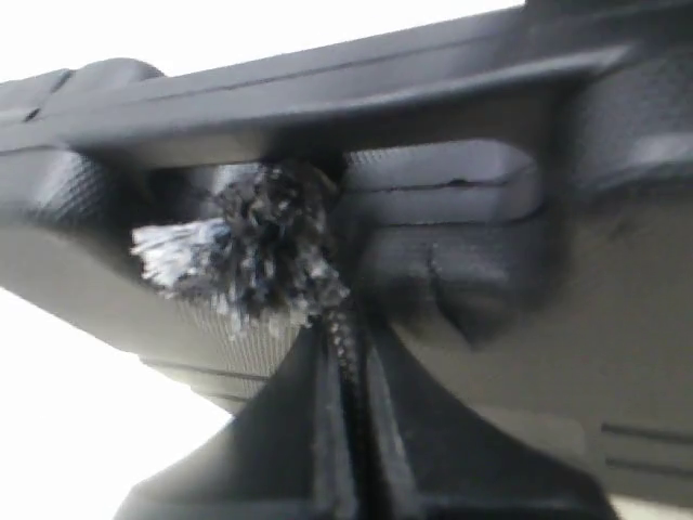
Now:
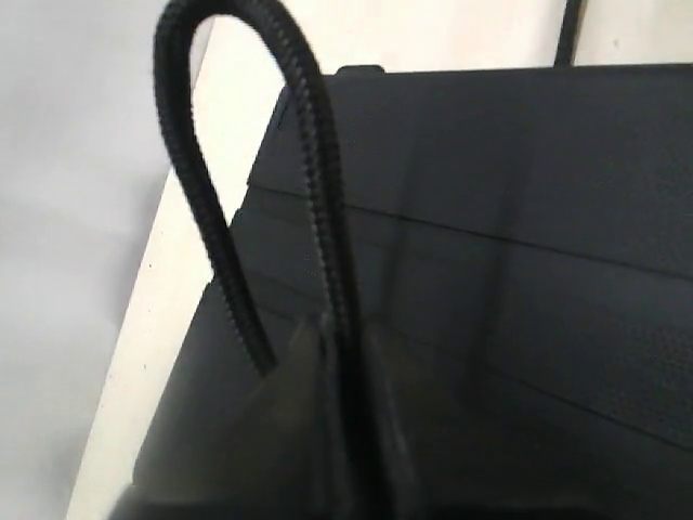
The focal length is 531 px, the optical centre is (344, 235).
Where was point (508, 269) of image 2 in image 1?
out of view
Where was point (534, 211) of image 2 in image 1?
out of view
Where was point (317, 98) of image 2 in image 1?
moved
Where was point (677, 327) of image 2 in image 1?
out of view
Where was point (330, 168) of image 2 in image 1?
moved
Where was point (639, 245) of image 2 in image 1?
out of view
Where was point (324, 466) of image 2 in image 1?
on the gripper
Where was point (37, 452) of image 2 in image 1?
out of view
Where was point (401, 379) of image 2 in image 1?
on the gripper
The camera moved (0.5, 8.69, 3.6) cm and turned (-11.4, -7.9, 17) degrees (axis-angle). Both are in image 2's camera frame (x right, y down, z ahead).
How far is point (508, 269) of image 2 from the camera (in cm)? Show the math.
In image 1: out of view, so can't triangulate
Depth by eye: about 16.2 cm
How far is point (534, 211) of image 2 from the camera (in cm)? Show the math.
In image 1: out of view, so can't triangulate
Depth by eye: about 16.3 cm
